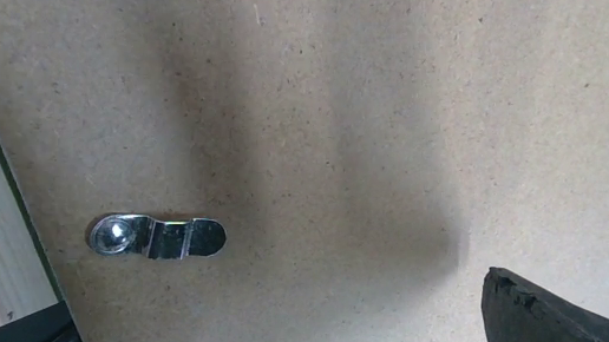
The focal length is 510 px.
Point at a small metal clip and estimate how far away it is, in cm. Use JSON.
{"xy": [123, 234], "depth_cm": 11.5}
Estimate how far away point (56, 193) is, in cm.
10.5
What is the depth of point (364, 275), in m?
0.171
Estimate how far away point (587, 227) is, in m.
0.240
